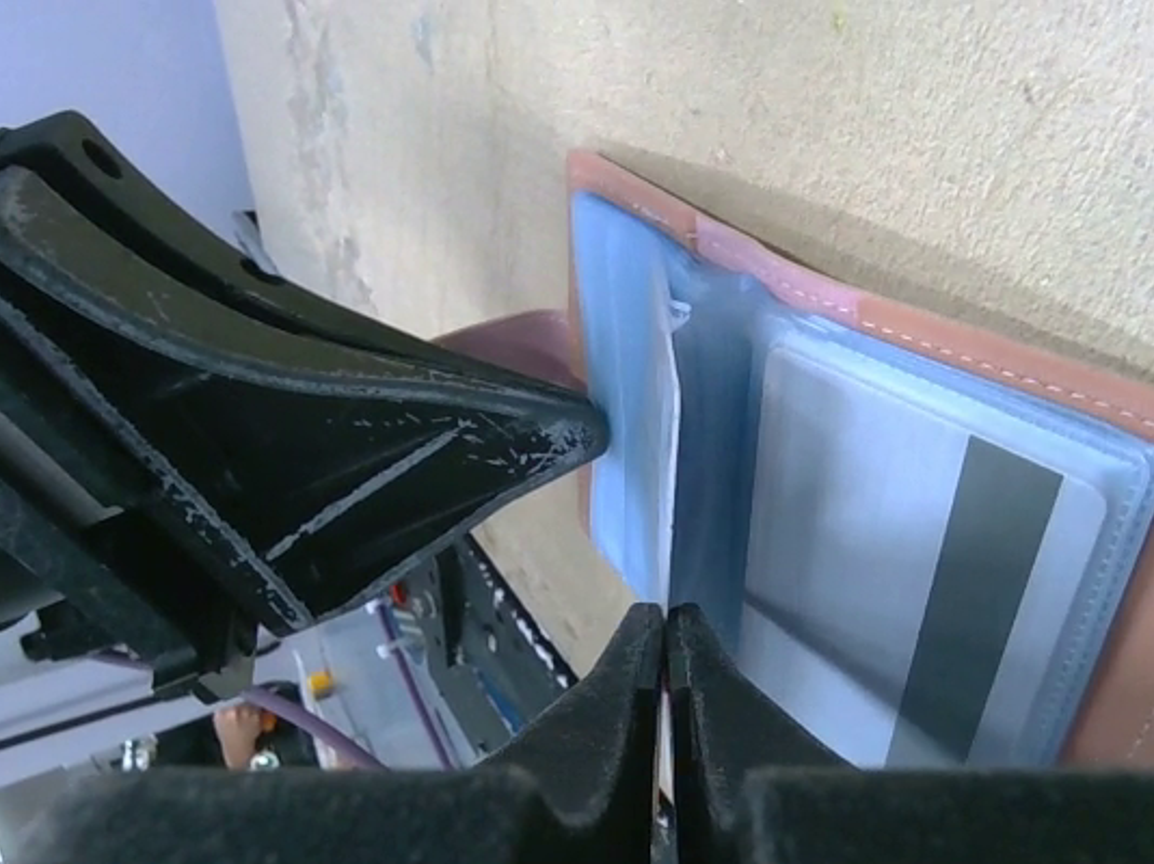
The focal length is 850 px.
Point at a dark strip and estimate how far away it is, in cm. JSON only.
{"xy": [1005, 493], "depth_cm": 11.3}
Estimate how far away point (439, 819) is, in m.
0.033
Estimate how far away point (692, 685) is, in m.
0.102
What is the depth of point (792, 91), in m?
0.134
